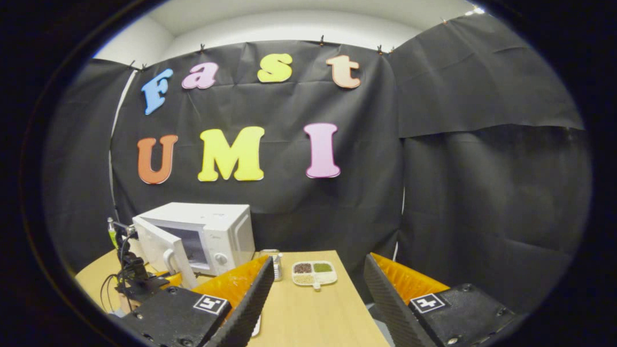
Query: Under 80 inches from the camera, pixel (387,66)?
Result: yes
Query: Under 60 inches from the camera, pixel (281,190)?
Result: yes
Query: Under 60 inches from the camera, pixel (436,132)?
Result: yes
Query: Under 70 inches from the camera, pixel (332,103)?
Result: yes
